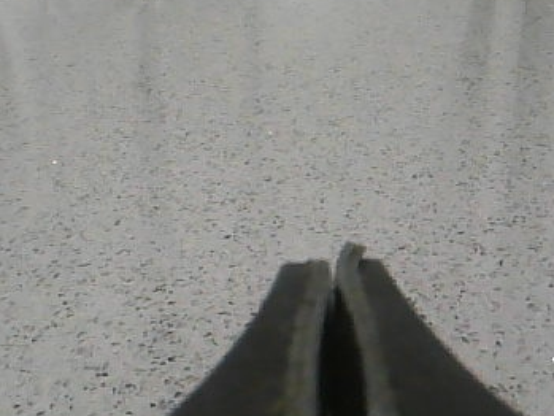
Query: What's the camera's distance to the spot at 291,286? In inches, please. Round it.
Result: In camera coordinates, the spot at 291,286 has a depth of 4 in.
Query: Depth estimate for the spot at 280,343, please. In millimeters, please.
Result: In this image, the depth of the spot at 280,343 is roughly 95 mm.
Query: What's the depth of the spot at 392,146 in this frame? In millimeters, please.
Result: From the viewpoint of this photo, the spot at 392,146 is 367 mm away.
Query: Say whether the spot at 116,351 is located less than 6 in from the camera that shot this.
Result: Nope.
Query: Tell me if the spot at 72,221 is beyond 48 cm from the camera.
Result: Nope.
